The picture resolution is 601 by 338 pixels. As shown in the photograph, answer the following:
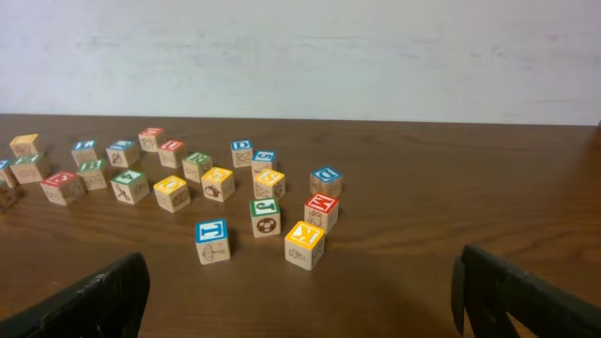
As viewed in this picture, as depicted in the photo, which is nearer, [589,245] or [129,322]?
[129,322]

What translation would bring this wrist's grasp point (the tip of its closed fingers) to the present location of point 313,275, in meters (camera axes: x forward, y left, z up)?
(0.197, -0.015, -0.069)

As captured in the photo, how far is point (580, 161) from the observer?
1.555 ft

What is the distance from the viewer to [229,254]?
1.005 feet

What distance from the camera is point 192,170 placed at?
0.418 meters

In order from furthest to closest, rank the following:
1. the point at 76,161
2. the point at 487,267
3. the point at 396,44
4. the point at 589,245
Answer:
1. the point at 396,44
2. the point at 76,161
3. the point at 589,245
4. the point at 487,267

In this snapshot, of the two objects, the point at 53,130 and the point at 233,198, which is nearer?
the point at 233,198

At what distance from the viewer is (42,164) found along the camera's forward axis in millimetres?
430

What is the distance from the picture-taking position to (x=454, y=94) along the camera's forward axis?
22.33 inches

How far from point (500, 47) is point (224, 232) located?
54.6 cm

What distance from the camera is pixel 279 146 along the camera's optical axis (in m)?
0.515

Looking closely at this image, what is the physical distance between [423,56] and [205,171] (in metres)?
0.420

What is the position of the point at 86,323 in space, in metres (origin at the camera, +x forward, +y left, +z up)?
(0.065, 0.045, -0.033)

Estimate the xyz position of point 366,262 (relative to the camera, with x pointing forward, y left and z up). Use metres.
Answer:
(0.305, -0.069, -0.095)

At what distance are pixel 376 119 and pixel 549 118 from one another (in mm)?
330

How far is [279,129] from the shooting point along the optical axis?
1.898 ft

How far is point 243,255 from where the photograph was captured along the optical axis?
0.313m

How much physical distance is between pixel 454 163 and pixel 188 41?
49.9 cm

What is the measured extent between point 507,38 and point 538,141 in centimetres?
18.6

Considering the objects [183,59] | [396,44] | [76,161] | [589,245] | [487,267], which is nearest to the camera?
[487,267]

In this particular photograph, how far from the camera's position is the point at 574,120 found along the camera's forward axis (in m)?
0.579

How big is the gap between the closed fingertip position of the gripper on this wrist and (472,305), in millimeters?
51

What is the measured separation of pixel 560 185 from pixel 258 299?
434mm

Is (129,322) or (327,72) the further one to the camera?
(327,72)

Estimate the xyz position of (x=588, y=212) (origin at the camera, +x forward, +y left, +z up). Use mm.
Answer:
(368, -355, -55)

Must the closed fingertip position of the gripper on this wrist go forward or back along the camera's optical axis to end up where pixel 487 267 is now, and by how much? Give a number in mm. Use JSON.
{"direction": "back", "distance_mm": 17}

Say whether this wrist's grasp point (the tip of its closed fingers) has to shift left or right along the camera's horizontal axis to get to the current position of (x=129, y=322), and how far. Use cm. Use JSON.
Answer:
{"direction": "left", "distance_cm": 4.5}
